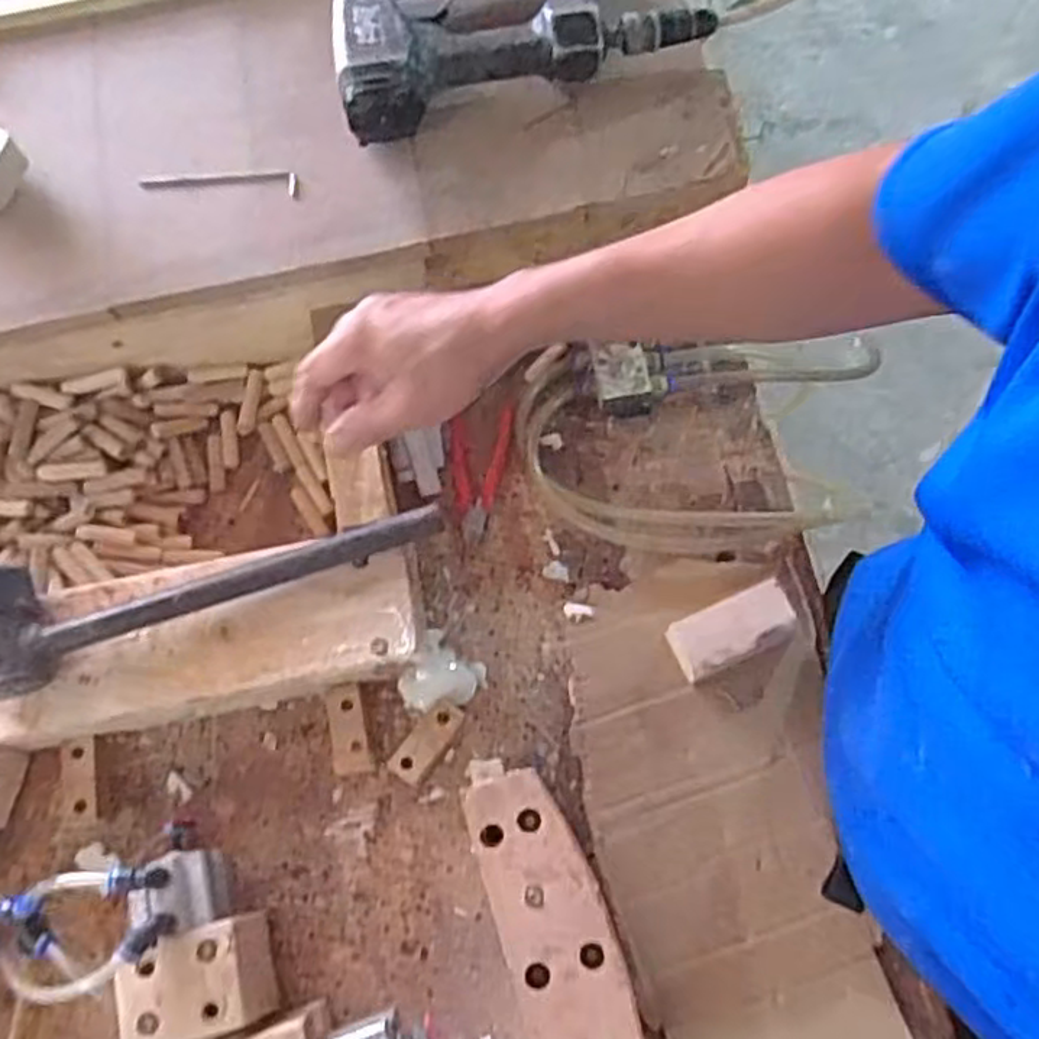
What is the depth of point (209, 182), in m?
0.692
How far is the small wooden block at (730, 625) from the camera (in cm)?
66.3
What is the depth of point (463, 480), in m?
0.730
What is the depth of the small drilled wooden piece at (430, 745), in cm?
65.8
